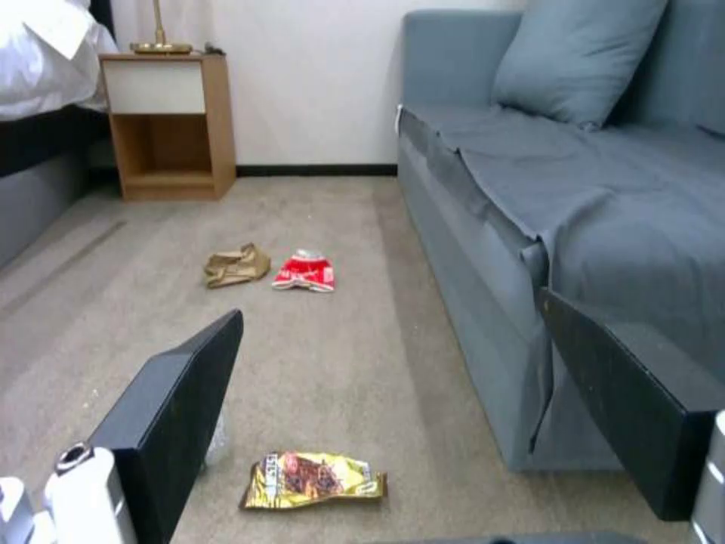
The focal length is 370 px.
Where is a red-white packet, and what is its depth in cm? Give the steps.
Pixel: (304, 273)
Endpoints: (280, 269), (334, 272)
Size in the image = √((334 − 280)² + (272 − 269)²) = 54 px
Actual size ≈ 15.0 cm
Depth = focal length × actual size ÷ size in the image = 370 × 15.0 ÷ 54 = 102.8 cm
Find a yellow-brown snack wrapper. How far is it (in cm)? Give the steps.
Pixel: (313, 479)
Endpoints: (250, 480), (385, 480)
Size in the image = 385 − 250 = 135 px
Actual size ≈ 19.6 cm
Depth = focal length × actual size ÷ size in the image = 370 × 19.6 ÷ 135 = 53.7 cm
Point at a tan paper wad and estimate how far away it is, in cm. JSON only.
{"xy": [235, 266], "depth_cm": 102.3}
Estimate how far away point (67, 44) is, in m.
1.15
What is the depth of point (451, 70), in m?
1.61
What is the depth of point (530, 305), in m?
0.44
